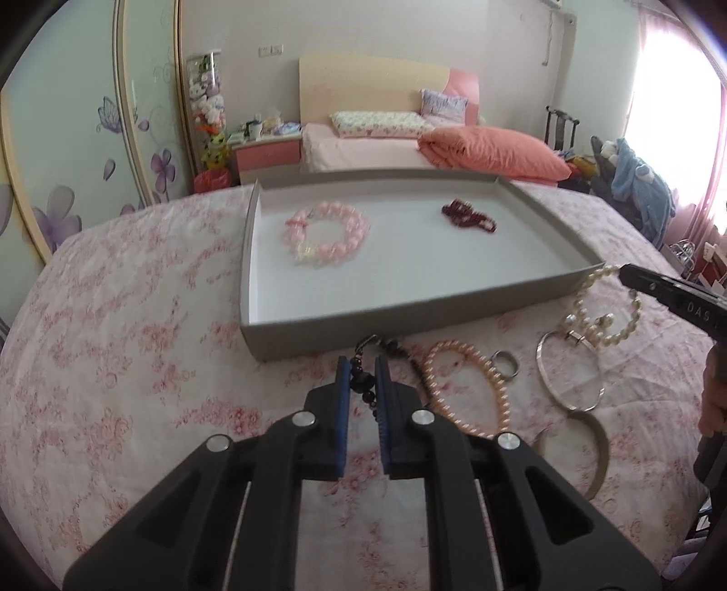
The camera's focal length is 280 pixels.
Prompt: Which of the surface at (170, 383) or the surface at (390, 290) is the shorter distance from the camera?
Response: The surface at (170, 383)

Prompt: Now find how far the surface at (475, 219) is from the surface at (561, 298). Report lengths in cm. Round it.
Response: 13 centimetres

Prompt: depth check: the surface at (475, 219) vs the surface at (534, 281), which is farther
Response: The surface at (475, 219)

